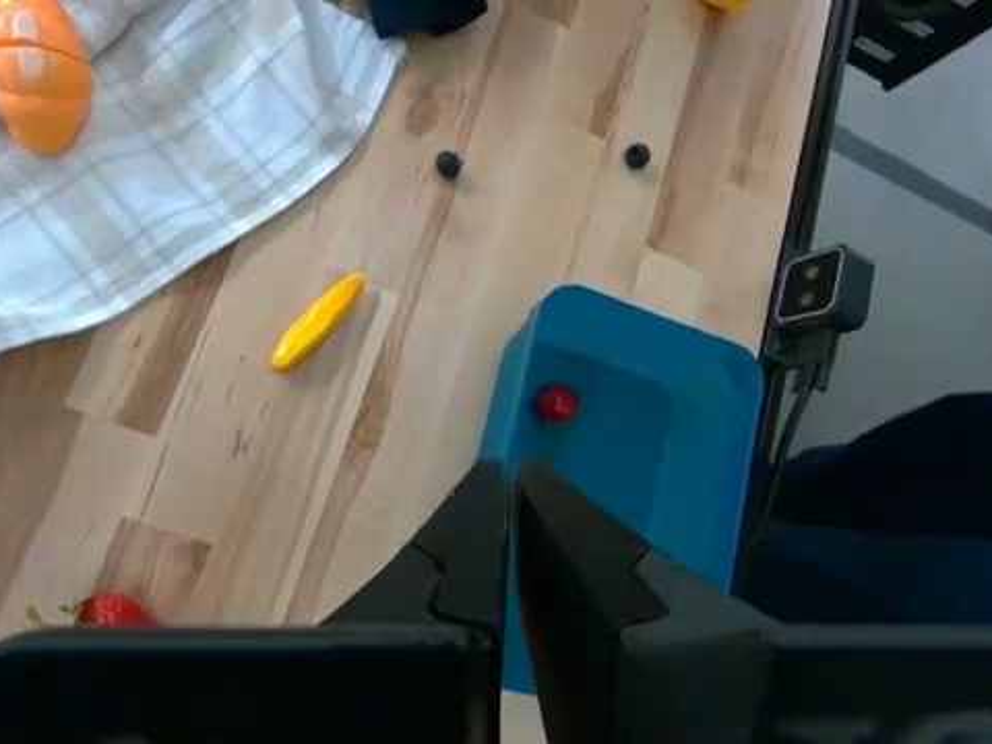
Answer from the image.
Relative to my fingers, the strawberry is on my left.
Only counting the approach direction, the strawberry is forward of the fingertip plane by 150 mm.
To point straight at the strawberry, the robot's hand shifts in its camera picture down.
